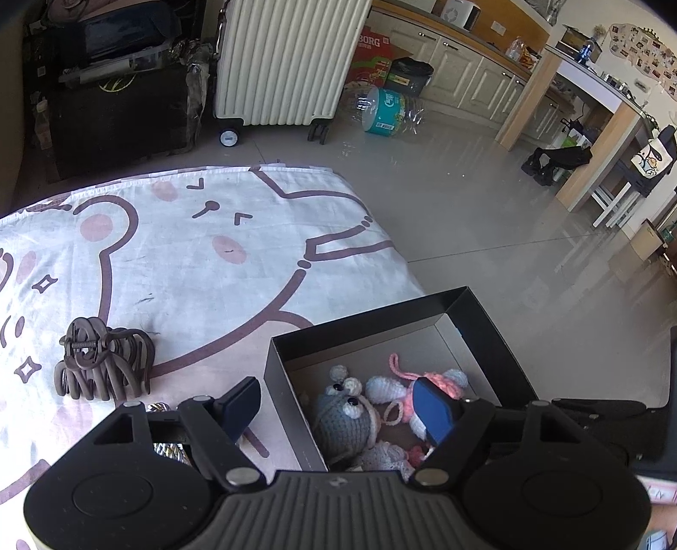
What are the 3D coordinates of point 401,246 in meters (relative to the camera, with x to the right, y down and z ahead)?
(0.138, -0.065, 0.691)

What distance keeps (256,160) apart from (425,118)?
1.00m

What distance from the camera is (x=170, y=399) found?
21.3cm

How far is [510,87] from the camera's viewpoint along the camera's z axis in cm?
155.5

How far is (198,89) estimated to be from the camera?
0.62 m

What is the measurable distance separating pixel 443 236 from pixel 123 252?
2.267ft

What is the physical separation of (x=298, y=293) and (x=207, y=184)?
0.20 metres

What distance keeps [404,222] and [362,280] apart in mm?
446

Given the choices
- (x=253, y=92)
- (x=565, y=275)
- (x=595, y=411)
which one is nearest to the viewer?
(x=595, y=411)

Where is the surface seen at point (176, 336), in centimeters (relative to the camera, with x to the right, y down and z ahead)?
(-14.1, 5.1, 24.9)

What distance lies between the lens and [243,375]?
244 mm

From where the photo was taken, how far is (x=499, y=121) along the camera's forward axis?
1.77 metres

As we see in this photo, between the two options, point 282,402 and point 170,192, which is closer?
point 282,402

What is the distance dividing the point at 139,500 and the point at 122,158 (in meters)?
0.80

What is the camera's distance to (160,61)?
546mm

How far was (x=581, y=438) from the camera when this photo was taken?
0.06 metres

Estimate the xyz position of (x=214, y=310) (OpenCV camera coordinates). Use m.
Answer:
(-0.114, 0.031, 0.276)

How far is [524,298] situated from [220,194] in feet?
2.40

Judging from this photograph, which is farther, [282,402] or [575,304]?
[575,304]

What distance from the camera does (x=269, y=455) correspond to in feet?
0.68

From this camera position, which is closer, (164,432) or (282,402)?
(164,432)

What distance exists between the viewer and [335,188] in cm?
45.2

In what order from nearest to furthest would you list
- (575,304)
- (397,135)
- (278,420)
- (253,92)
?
(278,420) < (253,92) < (575,304) < (397,135)
